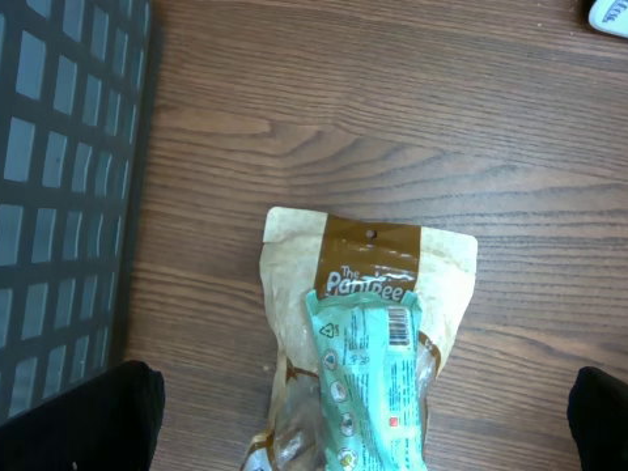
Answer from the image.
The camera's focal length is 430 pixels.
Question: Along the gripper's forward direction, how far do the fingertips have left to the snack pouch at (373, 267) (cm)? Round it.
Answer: 18cm.

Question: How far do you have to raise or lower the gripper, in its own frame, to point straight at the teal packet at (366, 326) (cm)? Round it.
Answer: Down 10cm.

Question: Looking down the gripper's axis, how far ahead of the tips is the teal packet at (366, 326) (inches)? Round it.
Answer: 6in.

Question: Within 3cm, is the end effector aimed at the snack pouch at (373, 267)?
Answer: Nope.

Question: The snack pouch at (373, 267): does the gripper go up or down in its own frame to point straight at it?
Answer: Down.

